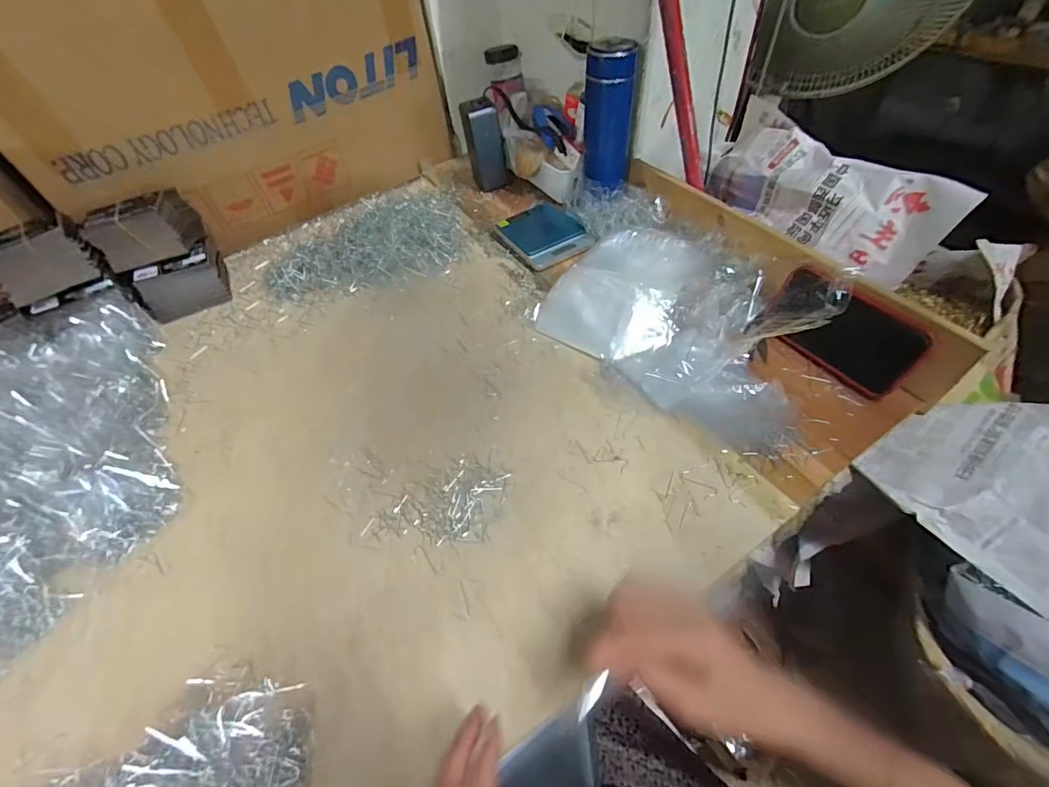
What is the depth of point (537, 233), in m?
0.699
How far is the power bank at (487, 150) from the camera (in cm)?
76.7
